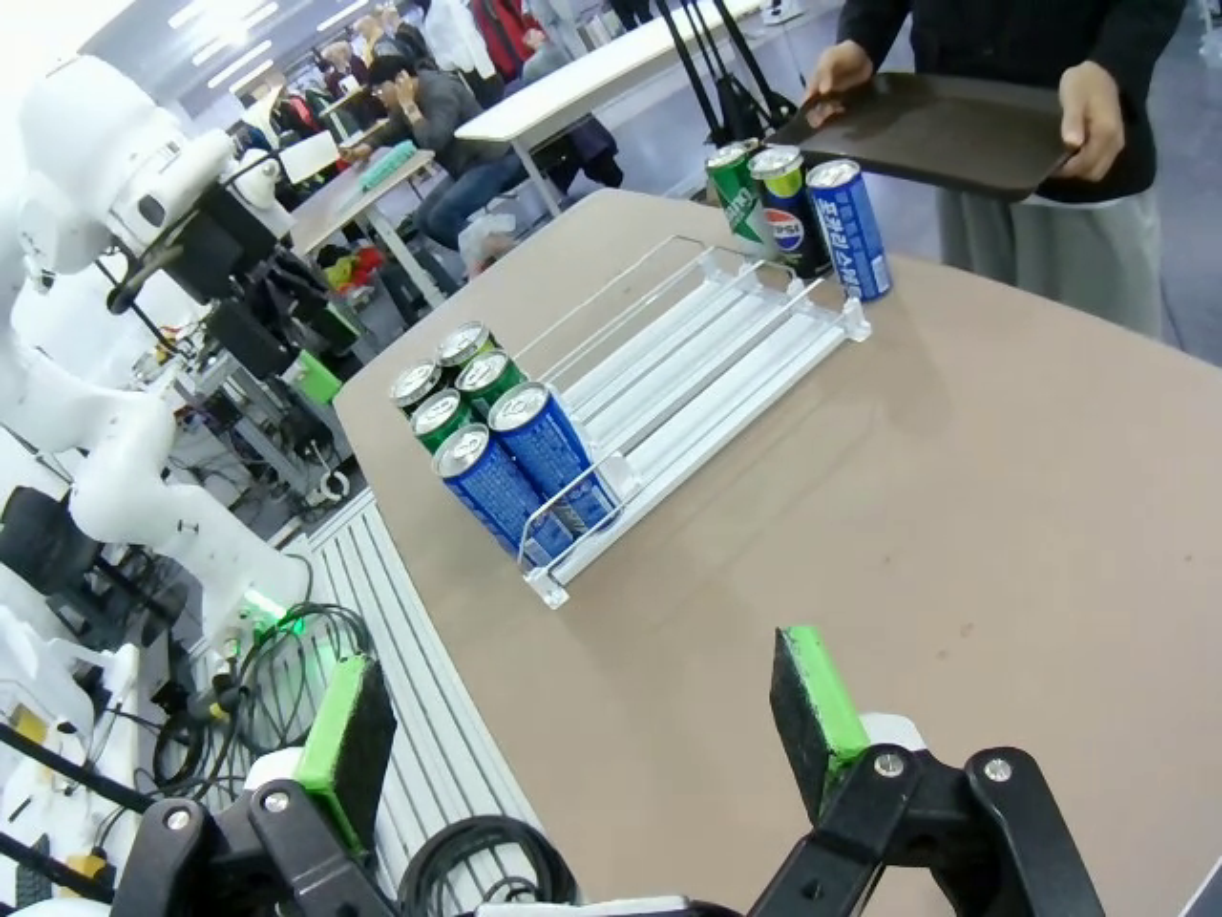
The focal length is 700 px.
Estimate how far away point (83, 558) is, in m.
2.46
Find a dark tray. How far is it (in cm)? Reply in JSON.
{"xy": [965, 134], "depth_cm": 61.8}
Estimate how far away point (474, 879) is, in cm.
56.3
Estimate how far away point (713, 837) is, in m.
0.37
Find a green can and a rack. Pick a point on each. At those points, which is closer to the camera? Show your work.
Green can: at (440, 419), depth ≈ 55.1 cm
Rack: at (659, 383), depth ≈ 68.1 cm
Depths: 55.1 < 68.1
Closer to the camera: green can
